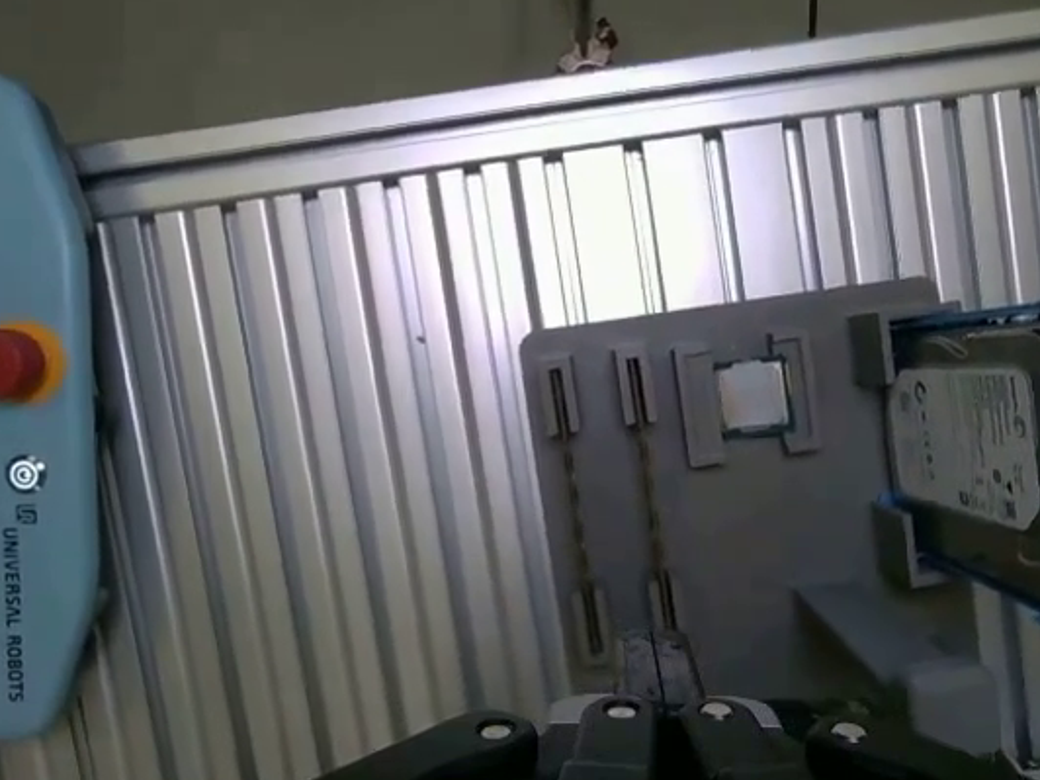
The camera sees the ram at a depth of 375mm.
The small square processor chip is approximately 30mm in width.
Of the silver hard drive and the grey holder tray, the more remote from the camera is the grey holder tray.
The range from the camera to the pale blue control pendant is 338mm.
